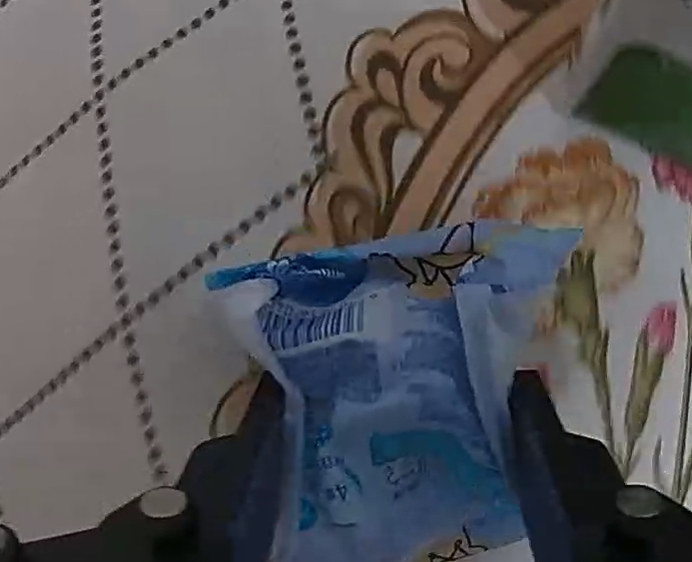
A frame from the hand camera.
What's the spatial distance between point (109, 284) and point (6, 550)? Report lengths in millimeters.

The distance of point (109, 284) from point (6, 550) is about 93 millimetres.

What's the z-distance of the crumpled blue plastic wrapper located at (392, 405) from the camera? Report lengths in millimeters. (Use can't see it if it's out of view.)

The camera depth at the crumpled blue plastic wrapper located at (392, 405) is 113 millimetres.

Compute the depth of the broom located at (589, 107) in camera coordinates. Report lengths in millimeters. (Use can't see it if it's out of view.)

can't see it

